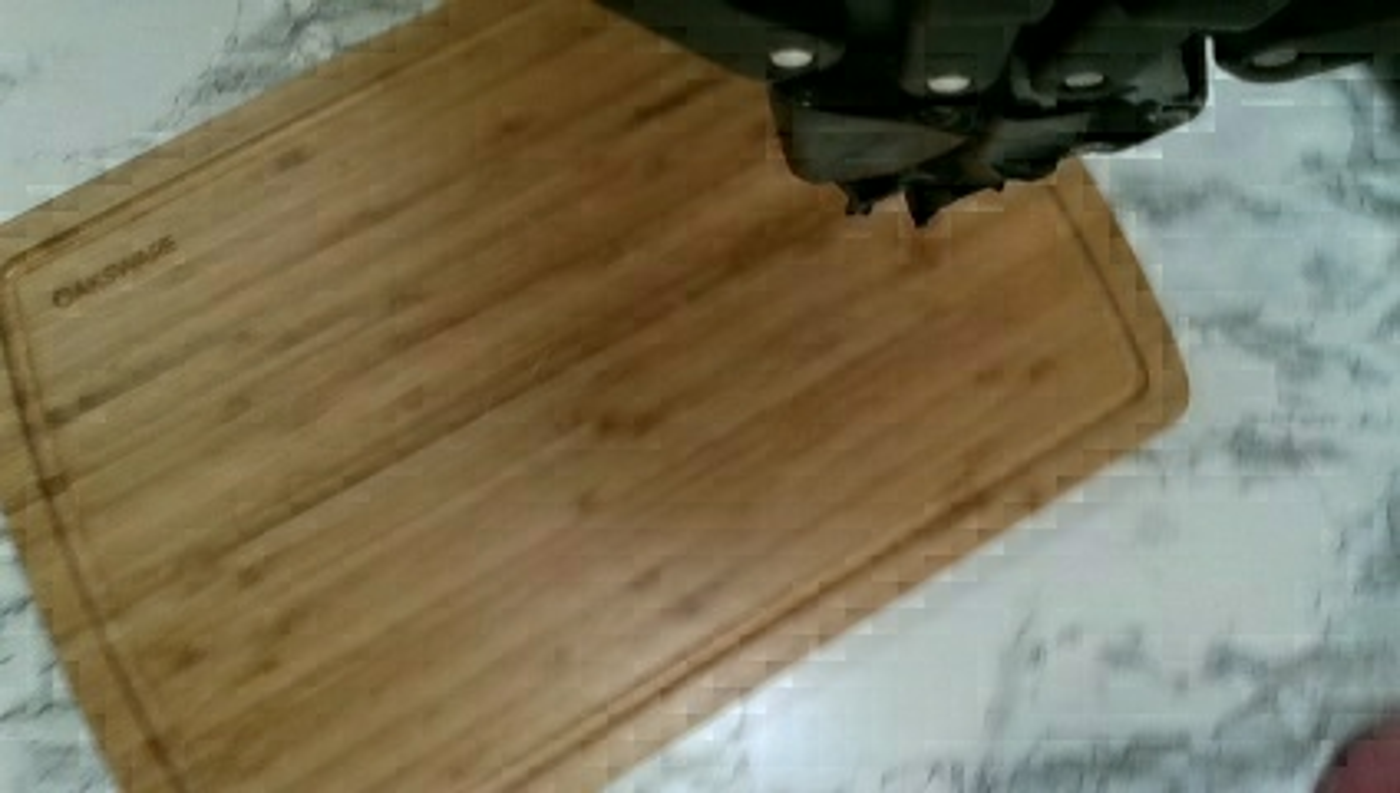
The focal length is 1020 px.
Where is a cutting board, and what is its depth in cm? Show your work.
Position in the image: (503, 421)
Edges: (54, 630), (890, 212)
Size in the image = sqrt((890 - 54)^2 + (630 - 212)^2) = 935 px
Real size: about 34.5 cm
Depth = focal length * real size / size in the image = 1020 * 34.5 / 935 = 37.6 cm
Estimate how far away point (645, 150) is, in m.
0.412
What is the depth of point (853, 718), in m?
0.369
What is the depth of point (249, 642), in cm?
36.1
